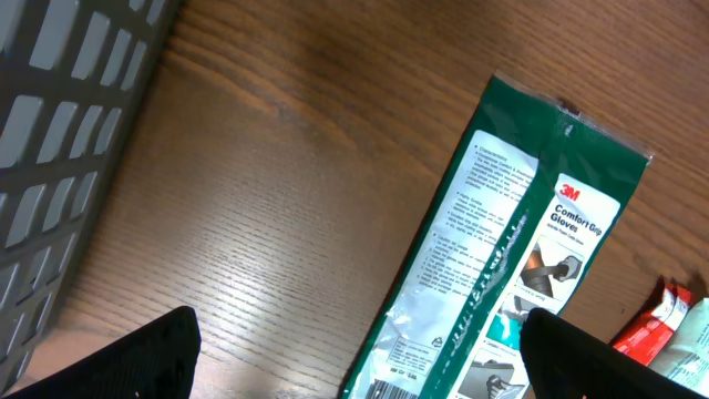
The gray basket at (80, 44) is the target. How far do I shift sideways and vertically to align?
[A] 10.4 centimetres to the right, 6.6 centimetres down [B] 10.4 centimetres to the left, 6.6 centimetres up [C] 10.4 centimetres to the right, 6.6 centimetres up [D] 10.4 centimetres to the left, 6.6 centimetres down
Answer: [B] 10.4 centimetres to the left, 6.6 centimetres up
Give the straight-line distance between the green glove pack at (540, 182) and the tool tip.
[A] 5.5 centimetres [B] 2.8 centimetres [C] 20.9 centimetres [D] 10.8 centimetres
Answer: [C] 20.9 centimetres
Moving forward 10 centimetres along where it's aimed, does the hand stay short of the gray basket?
[A] No [B] Yes
Answer: [A] No
